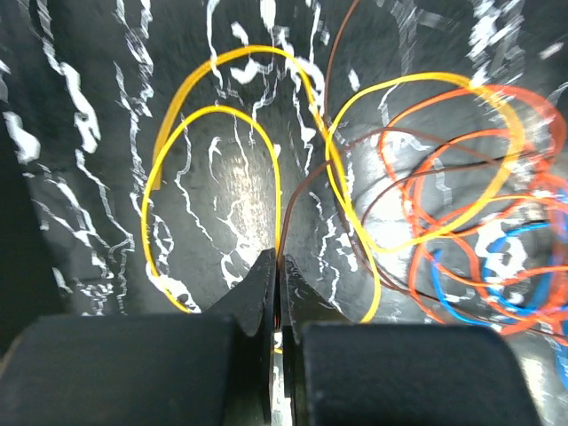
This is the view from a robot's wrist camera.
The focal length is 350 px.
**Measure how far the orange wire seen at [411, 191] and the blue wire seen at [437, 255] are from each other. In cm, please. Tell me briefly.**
roughly 4.5 cm

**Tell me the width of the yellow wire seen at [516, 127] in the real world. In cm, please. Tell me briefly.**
10.8 cm or so.

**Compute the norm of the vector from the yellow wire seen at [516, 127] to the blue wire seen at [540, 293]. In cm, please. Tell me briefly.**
It comes to 10.6 cm.

